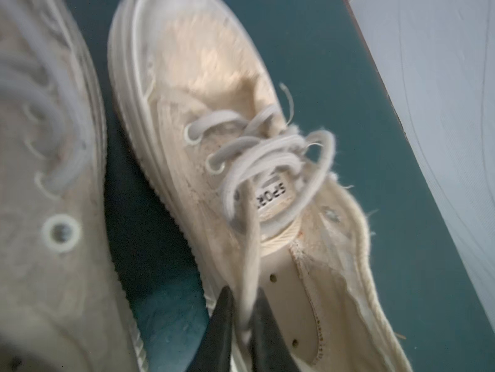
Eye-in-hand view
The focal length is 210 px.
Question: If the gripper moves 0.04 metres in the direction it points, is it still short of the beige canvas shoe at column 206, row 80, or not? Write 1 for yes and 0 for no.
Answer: 1

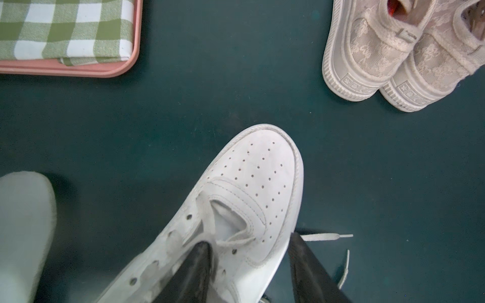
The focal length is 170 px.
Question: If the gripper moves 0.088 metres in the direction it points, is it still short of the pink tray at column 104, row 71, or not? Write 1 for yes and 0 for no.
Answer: 1

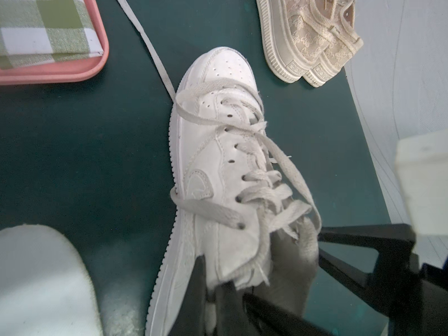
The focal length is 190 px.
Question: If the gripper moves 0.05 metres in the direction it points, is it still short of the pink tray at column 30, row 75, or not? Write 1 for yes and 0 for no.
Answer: 1

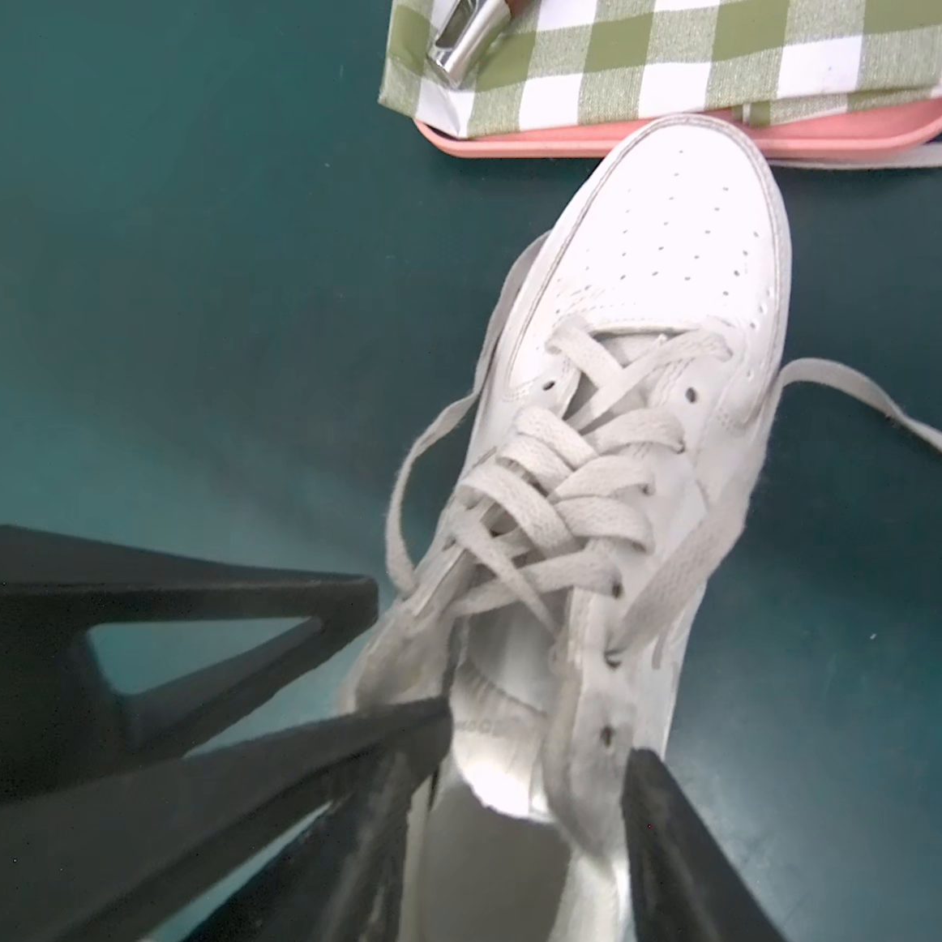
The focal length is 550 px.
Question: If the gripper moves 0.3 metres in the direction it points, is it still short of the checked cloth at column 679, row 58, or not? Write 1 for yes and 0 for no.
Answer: 0

